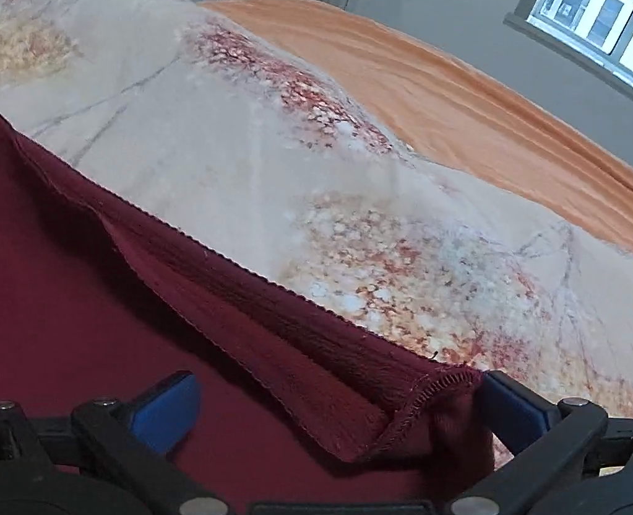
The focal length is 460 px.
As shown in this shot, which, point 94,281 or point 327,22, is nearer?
point 94,281

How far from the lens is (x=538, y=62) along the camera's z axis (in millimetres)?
1908

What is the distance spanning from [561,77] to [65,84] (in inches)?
86.97

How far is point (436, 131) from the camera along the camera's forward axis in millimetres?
727

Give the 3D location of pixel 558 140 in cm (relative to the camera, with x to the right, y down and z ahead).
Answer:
(52.2, -25.7, 88.5)

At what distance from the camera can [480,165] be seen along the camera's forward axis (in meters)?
0.684

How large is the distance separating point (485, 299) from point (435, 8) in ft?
7.265

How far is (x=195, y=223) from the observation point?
240 mm

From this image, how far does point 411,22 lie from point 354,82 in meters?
1.634

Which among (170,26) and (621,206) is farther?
(621,206)

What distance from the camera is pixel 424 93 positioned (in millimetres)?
831

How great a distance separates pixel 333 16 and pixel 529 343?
1026mm

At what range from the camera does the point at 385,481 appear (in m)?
0.142

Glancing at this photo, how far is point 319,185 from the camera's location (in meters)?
0.288

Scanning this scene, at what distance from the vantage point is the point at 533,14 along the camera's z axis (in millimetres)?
1890

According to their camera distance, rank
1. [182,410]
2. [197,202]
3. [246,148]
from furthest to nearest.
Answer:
[246,148], [197,202], [182,410]

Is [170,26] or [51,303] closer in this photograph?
[51,303]

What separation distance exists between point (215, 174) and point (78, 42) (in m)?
0.216

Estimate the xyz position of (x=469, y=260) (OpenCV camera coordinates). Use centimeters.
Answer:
(9.3, 0.2, 27.3)

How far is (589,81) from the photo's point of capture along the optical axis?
5.959ft

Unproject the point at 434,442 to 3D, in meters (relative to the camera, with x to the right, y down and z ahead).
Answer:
(0.040, 0.063, 0.146)

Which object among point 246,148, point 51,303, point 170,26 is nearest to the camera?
point 51,303

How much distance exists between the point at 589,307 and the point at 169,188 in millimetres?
311
